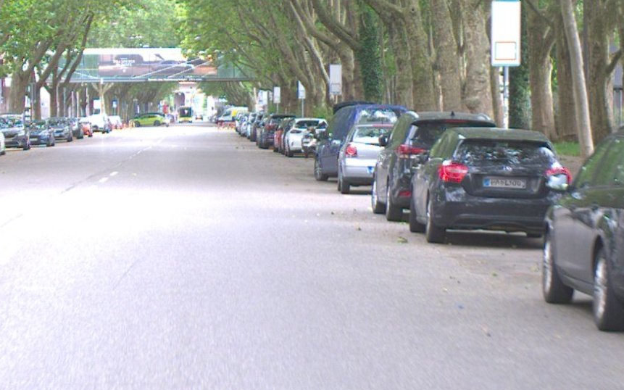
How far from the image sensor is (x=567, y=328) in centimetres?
1813

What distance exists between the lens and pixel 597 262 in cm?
1930

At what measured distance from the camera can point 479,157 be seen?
29.9 metres

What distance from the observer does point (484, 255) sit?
2687 centimetres

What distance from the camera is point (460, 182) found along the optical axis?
98.6 feet
